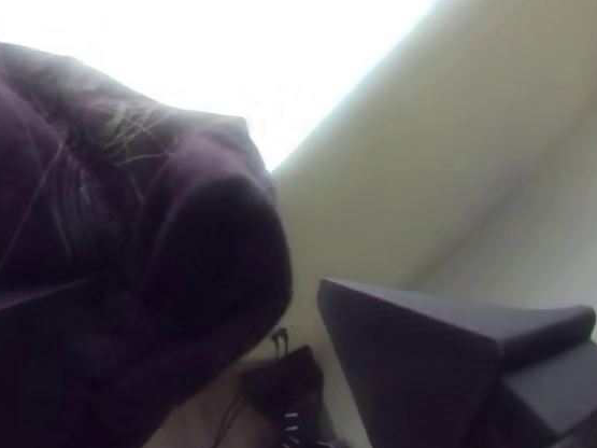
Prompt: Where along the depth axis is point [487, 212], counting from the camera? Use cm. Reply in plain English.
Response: The depth of point [487, 212] is 105.4 centimetres.

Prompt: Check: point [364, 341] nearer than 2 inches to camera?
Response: no

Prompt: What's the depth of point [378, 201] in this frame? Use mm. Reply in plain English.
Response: From the lens, point [378, 201] is about 797 millimetres away.

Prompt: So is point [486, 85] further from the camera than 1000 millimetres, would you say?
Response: no

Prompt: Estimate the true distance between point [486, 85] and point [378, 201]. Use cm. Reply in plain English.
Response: The straight-line distance between point [486, 85] and point [378, 201] is 34.9 centimetres.

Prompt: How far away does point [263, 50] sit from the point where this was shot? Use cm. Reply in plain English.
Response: Point [263, 50] appears at a camera distance of 45.7 centimetres.

